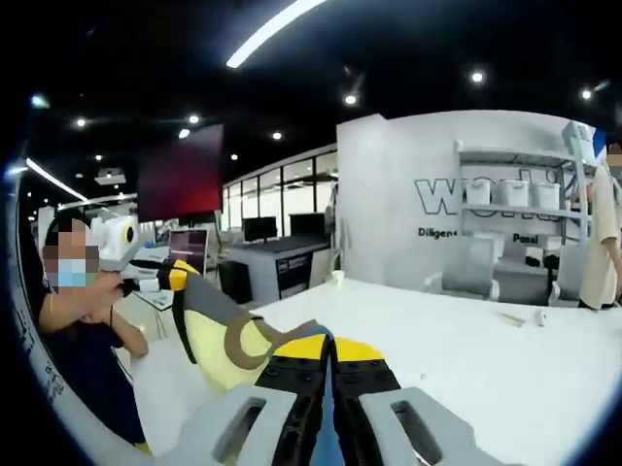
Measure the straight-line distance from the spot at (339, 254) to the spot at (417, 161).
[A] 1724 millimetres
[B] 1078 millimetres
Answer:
[A] 1724 millimetres
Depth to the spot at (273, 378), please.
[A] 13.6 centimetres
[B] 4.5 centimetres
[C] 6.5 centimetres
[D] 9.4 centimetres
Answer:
[C] 6.5 centimetres
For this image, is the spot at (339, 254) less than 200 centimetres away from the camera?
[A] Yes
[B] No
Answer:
[B] No
